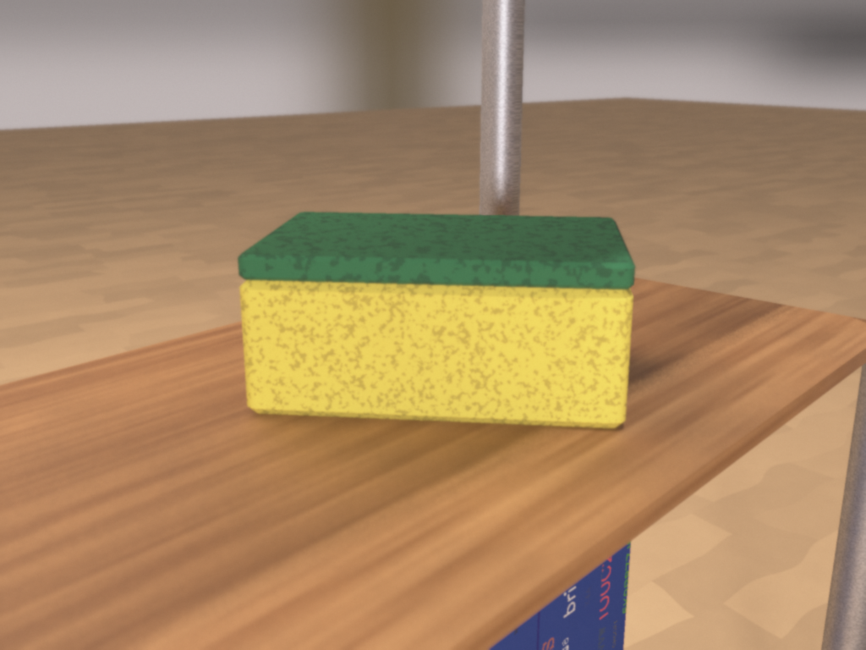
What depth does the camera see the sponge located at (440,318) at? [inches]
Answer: 8.1 inches.
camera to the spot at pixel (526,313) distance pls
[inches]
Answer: 8.0 inches.
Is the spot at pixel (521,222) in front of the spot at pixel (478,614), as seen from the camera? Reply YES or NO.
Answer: NO.
